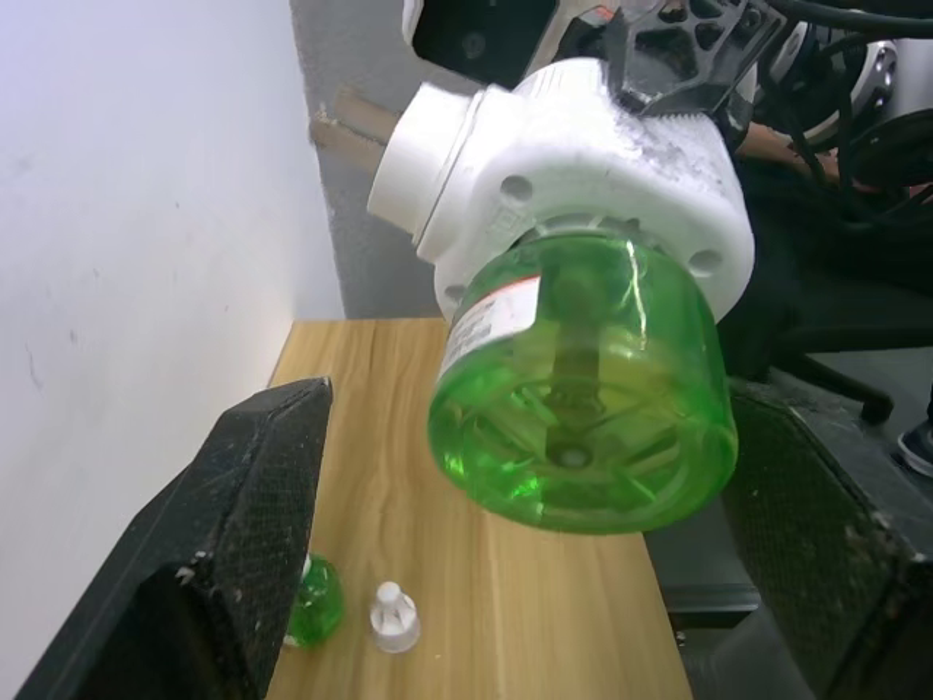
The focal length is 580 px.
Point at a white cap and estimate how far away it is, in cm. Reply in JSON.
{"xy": [392, 616], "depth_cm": 31.9}
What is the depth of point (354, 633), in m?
0.34
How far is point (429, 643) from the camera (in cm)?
33.5
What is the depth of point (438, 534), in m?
0.39
